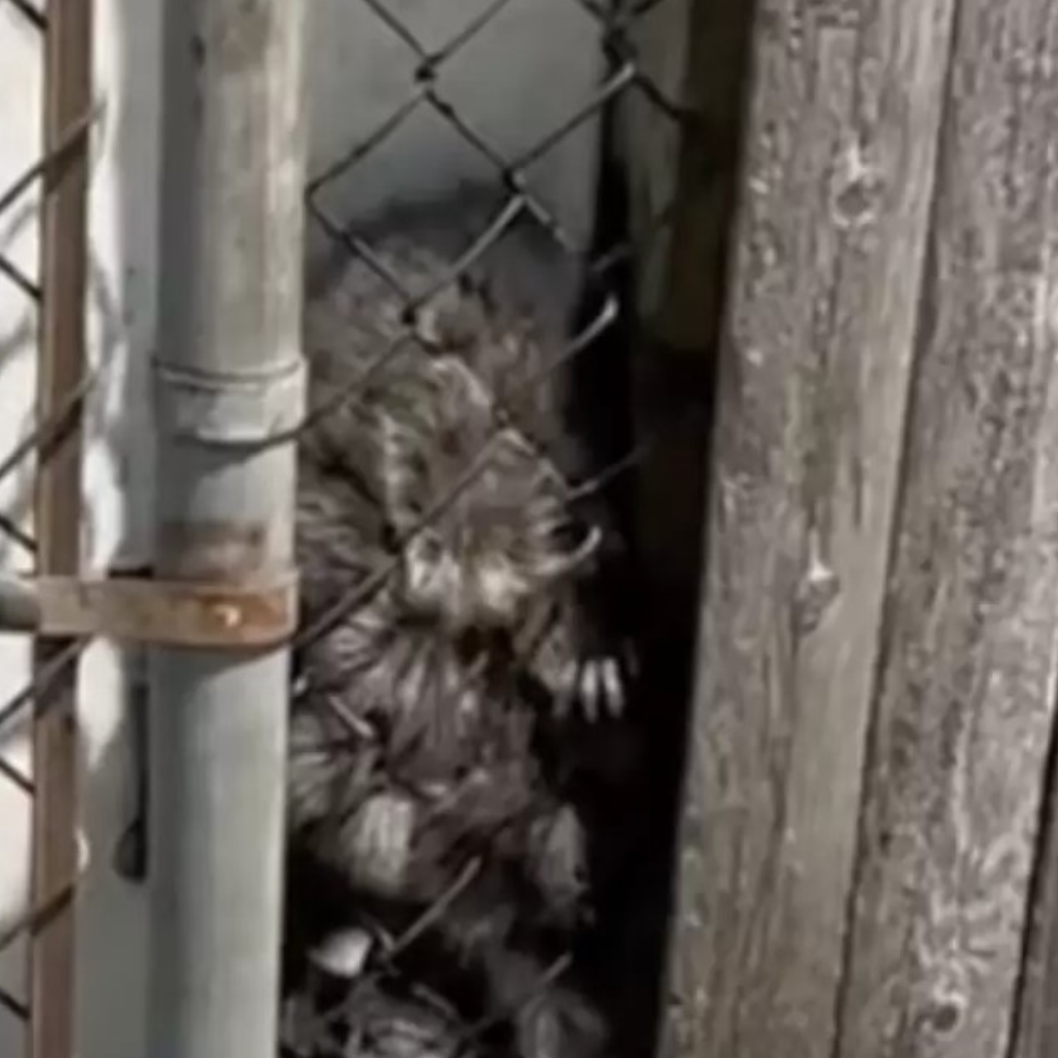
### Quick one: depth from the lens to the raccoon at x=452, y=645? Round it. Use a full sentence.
Seen from the camera, the raccoon at x=452, y=645 lies at a depth of 165 cm.

